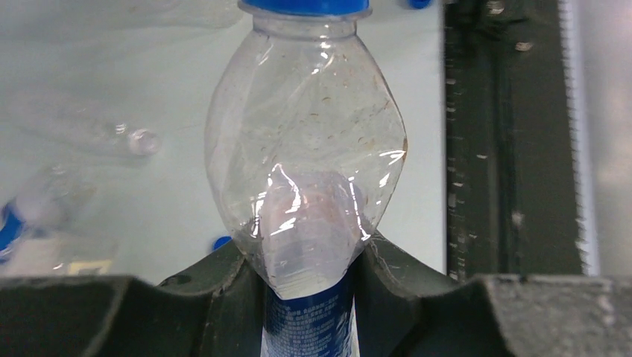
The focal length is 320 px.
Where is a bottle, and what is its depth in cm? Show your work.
Position in the image: (49, 111)
Edge pixels: (77, 146), (91, 101)
Apparent size = sqrt((91 - 77)^2 + (146 - 101)^2) = 47 px
Actual size: about 6.7 cm
Distance from the camera = focal length * actual size / apparent size = 320 * 6.7 / 47 = 45.6 cm
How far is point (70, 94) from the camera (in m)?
0.47
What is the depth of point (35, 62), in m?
0.49
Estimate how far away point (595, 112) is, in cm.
32.2
